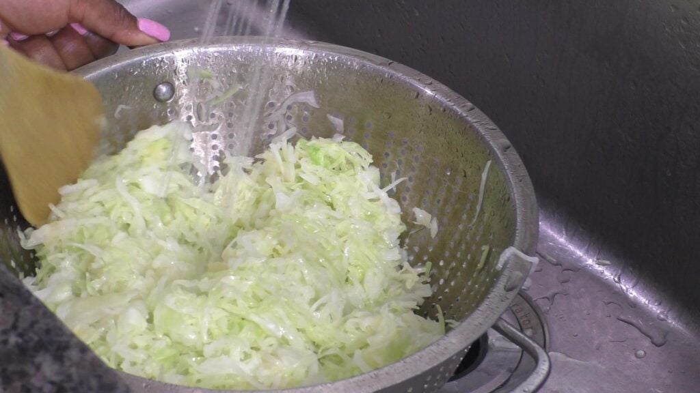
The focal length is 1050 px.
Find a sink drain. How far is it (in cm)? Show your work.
Location: (500, 354)
Opposite edges: (464, 391), (541, 312)
Size in the image = √((541 − 464)² + (391 − 312)²) = 110 px
Physical size ≈ 6.3 cm
Depth = focal length × physical size / size in the image = 1050 × 6.3 / 110 = 60.1 cm
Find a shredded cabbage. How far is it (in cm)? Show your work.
Location: (233, 267)
Opposite edges: (23, 245), (429, 287)
Size in the image = √((429 − 23)² + (287 − 245)²) = 408 px
Physical size ≈ 21.4 cm
Depth = focal length × physical size / size in the image = 1050 × 21.4 / 408 = 55.1 cm
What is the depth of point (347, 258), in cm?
56.2
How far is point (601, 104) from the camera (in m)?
0.608
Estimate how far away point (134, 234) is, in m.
0.561
